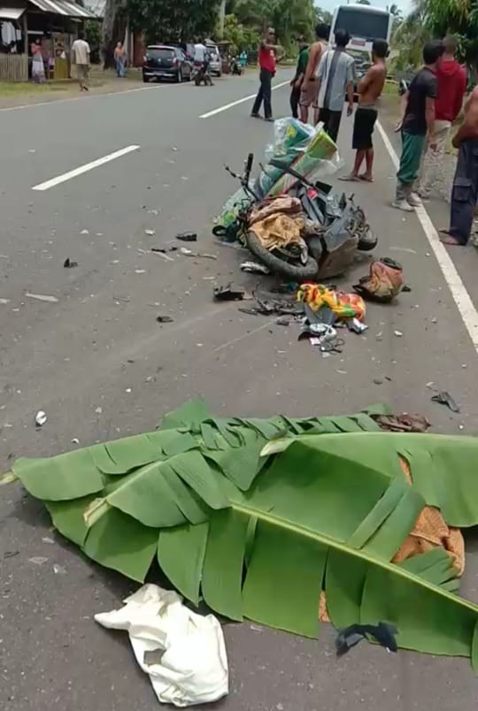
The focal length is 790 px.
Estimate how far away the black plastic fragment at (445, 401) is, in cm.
491.0
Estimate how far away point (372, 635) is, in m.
2.93
